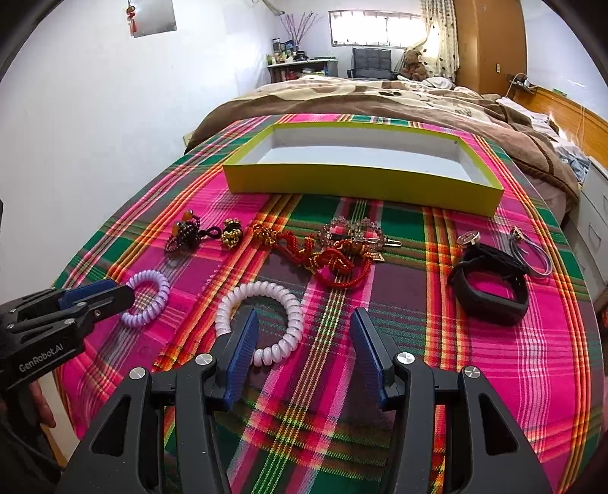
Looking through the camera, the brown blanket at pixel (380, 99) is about 0.757 m away.
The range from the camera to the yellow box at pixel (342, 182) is 0.196 m.
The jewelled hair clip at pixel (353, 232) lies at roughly 0.164 m from the camera.
